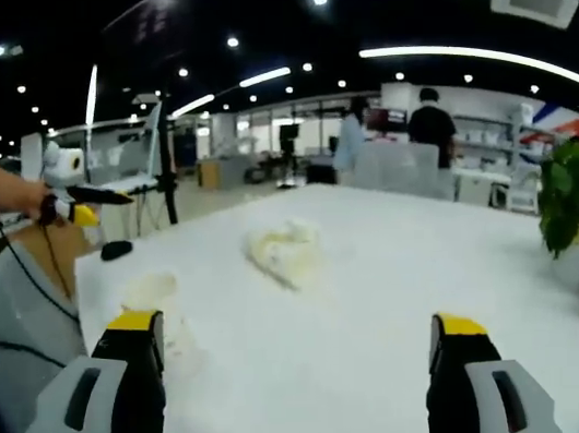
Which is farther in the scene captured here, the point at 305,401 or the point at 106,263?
the point at 106,263

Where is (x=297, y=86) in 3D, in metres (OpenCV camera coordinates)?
(0.200, -3.400, 5.388)

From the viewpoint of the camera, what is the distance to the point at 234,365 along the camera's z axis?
0.215m

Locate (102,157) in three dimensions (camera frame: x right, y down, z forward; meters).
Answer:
(-4.747, -1.468, 4.295)

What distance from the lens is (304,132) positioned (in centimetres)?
576.3

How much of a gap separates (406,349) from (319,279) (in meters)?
0.200

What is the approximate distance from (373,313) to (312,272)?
5.83 inches

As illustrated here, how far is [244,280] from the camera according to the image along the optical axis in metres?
0.391

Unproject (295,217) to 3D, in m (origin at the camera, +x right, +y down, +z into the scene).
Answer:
(0.019, 0.003, 0.736)

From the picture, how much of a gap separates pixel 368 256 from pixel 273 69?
4.942 m

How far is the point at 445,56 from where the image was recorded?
9.285ft

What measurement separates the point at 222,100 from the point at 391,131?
4571 mm

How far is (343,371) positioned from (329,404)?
0.046 m

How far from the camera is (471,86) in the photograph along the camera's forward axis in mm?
3144

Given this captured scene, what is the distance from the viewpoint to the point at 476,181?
6.476ft

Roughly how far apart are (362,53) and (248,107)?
351.7 cm

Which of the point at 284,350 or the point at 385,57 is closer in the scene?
the point at 284,350

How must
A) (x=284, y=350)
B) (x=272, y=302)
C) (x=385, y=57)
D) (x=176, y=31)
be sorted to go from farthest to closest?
1. (x=385, y=57)
2. (x=176, y=31)
3. (x=272, y=302)
4. (x=284, y=350)

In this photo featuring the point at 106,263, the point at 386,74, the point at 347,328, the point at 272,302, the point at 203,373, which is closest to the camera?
the point at 203,373

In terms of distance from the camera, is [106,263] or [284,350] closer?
[284,350]

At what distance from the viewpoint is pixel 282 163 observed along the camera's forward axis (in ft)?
18.924

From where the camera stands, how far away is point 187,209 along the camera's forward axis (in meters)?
3.909

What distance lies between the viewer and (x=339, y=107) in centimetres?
535.6
